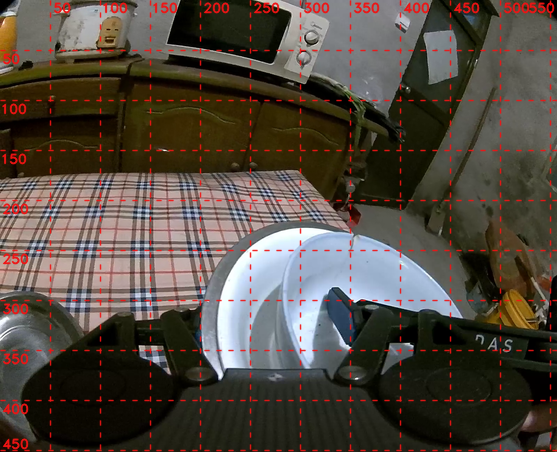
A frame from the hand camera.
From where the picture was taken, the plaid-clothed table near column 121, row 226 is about 0.407m away.
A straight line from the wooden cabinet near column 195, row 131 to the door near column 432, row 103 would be 1.796m long.
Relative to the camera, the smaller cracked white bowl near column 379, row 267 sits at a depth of 0.165m.
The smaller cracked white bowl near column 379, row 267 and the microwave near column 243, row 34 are 0.748m apart.
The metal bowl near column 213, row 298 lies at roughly 0.098m from the camera.
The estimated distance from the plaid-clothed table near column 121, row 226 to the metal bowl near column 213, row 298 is 0.401m.
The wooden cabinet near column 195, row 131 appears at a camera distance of 0.663m.
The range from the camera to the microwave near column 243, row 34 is 0.576m.
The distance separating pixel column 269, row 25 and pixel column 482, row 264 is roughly 2.338m.
